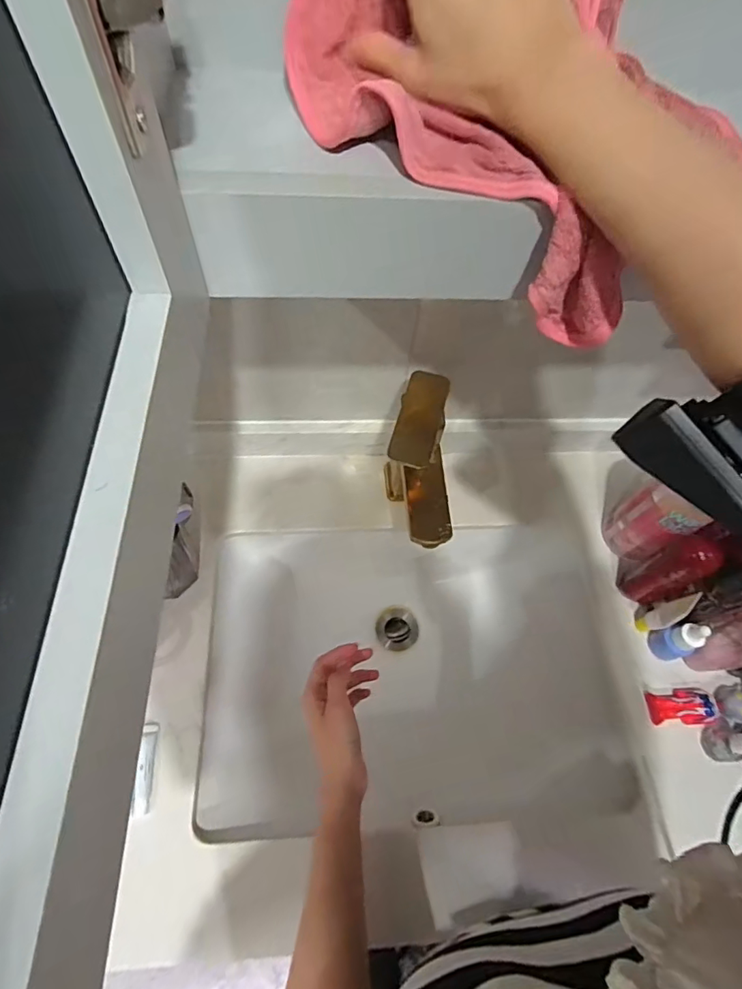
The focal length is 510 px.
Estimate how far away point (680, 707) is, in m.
0.51
